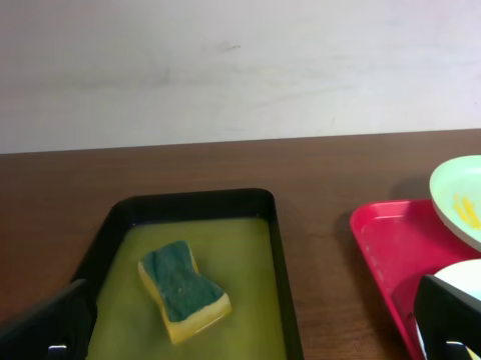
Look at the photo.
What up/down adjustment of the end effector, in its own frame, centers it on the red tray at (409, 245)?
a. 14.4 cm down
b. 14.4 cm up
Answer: a
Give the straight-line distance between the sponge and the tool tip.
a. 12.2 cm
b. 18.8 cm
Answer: b
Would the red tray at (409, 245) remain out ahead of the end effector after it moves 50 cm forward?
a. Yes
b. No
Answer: b
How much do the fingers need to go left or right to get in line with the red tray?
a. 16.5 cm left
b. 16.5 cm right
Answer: b
